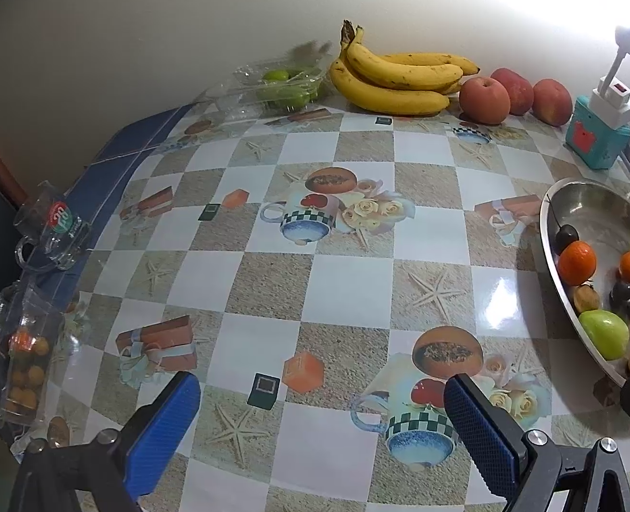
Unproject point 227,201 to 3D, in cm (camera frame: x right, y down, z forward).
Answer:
(-9.8, -6.2, 32.0)

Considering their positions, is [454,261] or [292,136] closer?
[454,261]

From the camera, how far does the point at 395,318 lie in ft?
0.694

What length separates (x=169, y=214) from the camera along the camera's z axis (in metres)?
0.331

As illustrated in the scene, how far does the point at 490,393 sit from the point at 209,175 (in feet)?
1.241

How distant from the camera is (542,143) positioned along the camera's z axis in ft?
1.001

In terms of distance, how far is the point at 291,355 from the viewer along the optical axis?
20.9cm

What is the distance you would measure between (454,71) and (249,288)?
0.384 metres

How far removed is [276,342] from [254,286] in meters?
0.056

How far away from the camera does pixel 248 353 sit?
21.6 centimetres

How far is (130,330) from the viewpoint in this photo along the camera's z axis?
0.246 metres

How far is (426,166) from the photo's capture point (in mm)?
296

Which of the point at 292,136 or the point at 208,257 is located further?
the point at 292,136

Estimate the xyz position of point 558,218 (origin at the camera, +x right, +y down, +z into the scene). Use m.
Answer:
(0.243, -0.046, 0.222)

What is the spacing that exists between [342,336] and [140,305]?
0.205 m

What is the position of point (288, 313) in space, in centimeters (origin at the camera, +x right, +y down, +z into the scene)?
(-2.1, 4.5, 23.0)

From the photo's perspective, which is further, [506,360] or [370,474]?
[506,360]

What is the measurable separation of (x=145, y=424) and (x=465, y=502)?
0.643 feet

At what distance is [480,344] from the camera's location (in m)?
0.187

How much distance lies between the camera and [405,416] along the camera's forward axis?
169 millimetres

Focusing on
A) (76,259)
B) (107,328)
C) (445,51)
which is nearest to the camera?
(107,328)

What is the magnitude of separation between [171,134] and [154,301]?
1.168ft

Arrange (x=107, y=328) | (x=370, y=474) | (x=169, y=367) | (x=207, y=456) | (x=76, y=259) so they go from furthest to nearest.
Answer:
(x=76, y=259)
(x=107, y=328)
(x=169, y=367)
(x=207, y=456)
(x=370, y=474)
